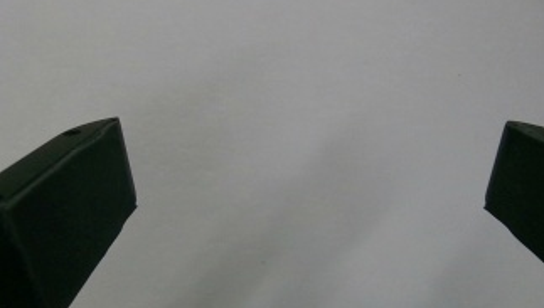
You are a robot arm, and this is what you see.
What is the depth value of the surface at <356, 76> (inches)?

7.9 in.

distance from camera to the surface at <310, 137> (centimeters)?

18.3 cm.

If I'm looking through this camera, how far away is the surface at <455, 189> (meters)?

0.172 m.

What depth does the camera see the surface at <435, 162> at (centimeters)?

17.8 cm.

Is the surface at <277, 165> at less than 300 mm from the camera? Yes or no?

Yes.

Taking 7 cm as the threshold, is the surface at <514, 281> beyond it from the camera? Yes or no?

Yes.

